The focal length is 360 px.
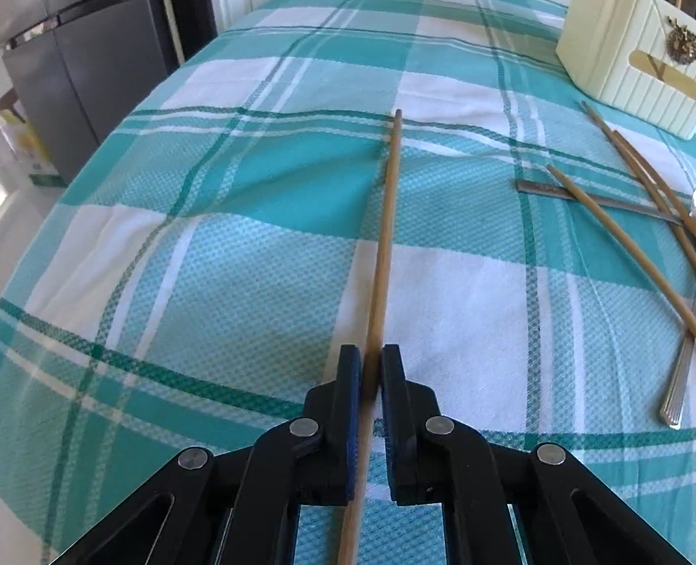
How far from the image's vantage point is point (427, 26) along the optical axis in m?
0.302

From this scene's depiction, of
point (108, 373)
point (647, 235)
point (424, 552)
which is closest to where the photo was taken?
point (424, 552)

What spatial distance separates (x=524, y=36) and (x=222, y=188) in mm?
384

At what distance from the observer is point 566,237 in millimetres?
157

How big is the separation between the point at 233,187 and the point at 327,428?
137mm

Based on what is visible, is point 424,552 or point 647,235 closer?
point 424,552

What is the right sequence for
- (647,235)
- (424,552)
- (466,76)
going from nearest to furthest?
(424,552)
(647,235)
(466,76)

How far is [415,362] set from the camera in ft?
0.419

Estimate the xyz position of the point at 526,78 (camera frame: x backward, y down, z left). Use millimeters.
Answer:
(-245, -173, -151)

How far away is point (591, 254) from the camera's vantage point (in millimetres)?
151

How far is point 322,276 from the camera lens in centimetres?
14.7

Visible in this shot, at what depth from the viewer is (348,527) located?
96mm

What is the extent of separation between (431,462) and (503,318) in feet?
0.275

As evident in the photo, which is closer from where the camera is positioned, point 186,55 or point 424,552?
point 424,552

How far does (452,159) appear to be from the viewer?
0.184 metres

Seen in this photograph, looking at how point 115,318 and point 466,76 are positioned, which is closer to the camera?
point 115,318

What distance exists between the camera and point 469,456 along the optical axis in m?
0.064

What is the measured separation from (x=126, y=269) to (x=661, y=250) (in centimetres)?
29.1

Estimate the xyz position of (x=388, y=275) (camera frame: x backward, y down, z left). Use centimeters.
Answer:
(-14.7, -0.3, -1.7)

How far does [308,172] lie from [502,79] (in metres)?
0.192

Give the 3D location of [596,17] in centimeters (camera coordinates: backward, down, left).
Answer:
(-18.9, -22.7, -21.2)

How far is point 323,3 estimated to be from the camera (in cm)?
34.7

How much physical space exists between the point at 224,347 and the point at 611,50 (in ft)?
1.149
